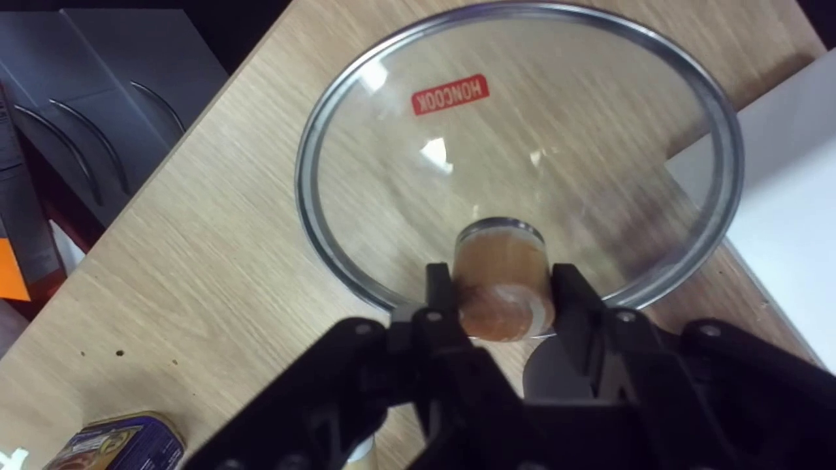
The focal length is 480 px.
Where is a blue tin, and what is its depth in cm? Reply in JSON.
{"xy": [131, 443], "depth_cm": 35.9}
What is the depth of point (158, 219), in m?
0.309
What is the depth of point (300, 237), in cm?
29.7
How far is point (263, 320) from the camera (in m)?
0.330
